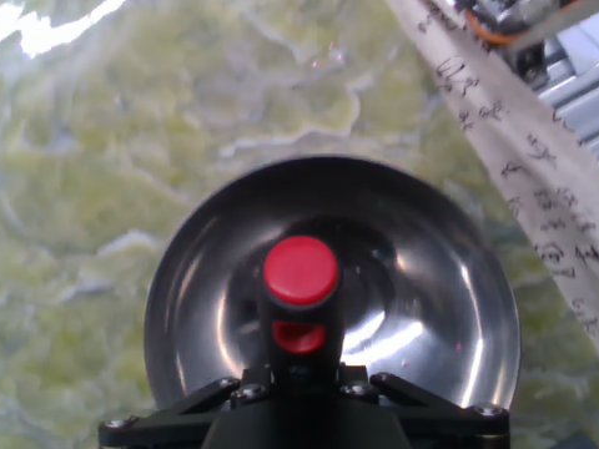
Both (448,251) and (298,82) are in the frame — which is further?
(298,82)

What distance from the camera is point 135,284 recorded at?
1.846 feet

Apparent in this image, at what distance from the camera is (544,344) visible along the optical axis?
53.4 centimetres

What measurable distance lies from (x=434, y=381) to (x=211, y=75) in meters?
0.336

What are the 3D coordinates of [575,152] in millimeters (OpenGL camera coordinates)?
(249, 65, -503)

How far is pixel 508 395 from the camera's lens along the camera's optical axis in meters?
0.410

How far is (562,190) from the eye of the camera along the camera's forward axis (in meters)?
0.485

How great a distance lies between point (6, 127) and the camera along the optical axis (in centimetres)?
55.0

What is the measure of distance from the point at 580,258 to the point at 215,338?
1.091 ft

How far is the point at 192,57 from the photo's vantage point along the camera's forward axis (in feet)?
1.719

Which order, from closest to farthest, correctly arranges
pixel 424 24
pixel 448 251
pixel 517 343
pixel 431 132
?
1. pixel 517 343
2. pixel 448 251
3. pixel 424 24
4. pixel 431 132

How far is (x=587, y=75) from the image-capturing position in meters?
0.500

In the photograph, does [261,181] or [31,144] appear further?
[31,144]

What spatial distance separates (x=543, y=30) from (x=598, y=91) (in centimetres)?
15.7

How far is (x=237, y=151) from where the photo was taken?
53.4 centimetres

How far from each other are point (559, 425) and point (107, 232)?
47.8cm

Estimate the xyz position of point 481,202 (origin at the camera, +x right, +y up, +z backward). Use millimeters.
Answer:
(169, 20, -520)

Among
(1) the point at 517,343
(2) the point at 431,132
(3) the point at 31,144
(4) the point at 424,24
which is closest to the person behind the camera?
(1) the point at 517,343

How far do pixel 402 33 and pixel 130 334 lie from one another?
1.281 ft

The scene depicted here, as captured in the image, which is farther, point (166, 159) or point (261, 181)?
point (166, 159)

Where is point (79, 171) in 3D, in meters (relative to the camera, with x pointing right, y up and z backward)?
(-0.212, 0.051, -0.550)

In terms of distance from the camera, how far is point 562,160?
0.501 m

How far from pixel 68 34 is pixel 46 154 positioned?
0.114 m
